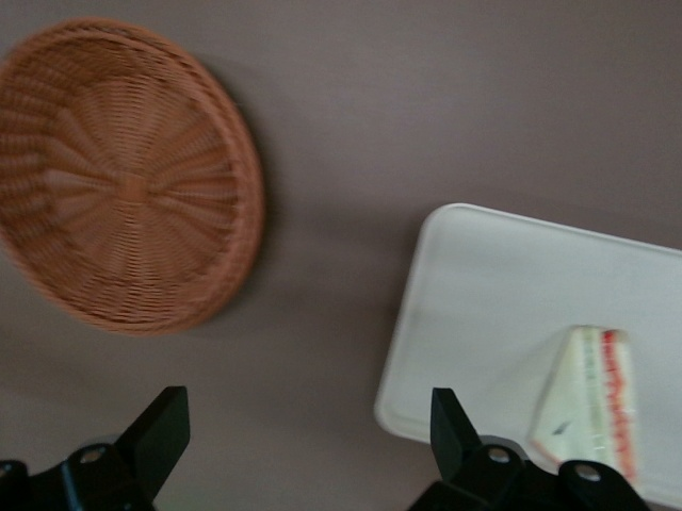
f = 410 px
Q: what correction lines the end effector up with the sandwich? horizontal and vertical
(A) 24.2 cm left and 11.1 cm up
(B) 24.2 cm right and 11.1 cm up
(C) 24.2 cm right and 11.1 cm down
(D) 24.2 cm left and 11.1 cm down
A: (C)
Q: Checking: how far is the sandwich from my camera right now?
(A) 16.3 cm
(B) 37.9 cm
(C) 24.9 cm
A: (B)
Q: left or right of the jaws: the basket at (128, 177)
(A) right
(B) left
A: (B)
Q: Measure the gap from the fingertips to the tray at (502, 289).
(A) 6.5 cm
(B) 29.6 cm
(C) 13.8 cm
A: (B)
